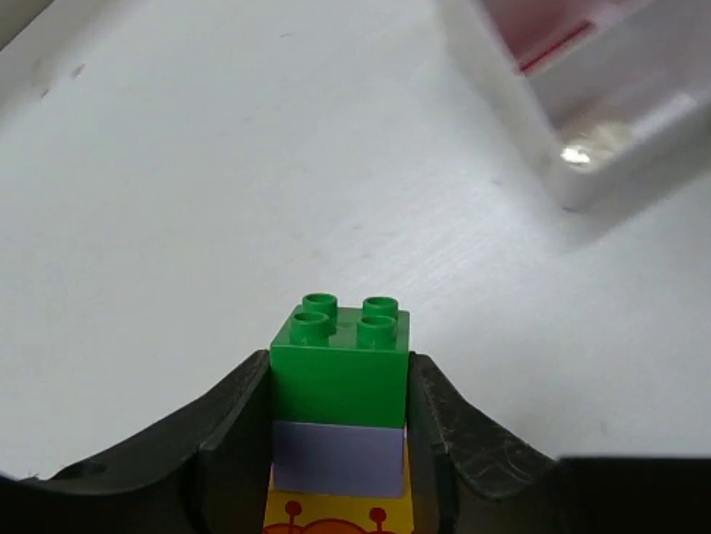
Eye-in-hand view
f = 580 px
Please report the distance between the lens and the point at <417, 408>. Somewhere near 11.0 cm.
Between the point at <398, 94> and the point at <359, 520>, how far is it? It's about 29.7 cm.
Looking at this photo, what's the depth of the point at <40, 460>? Looks like 40.6 cm.
